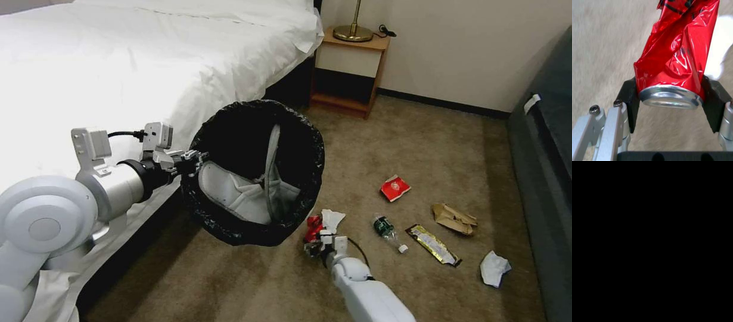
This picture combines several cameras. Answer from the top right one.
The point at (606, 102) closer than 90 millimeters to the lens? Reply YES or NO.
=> NO.
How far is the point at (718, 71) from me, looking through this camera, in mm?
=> 183 millimeters.
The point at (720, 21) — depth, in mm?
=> 216 millimeters.
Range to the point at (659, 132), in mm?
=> 172 millimeters.
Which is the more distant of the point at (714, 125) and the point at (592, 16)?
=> The point at (592, 16).
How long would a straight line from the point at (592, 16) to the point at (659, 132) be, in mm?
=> 334 millimeters.
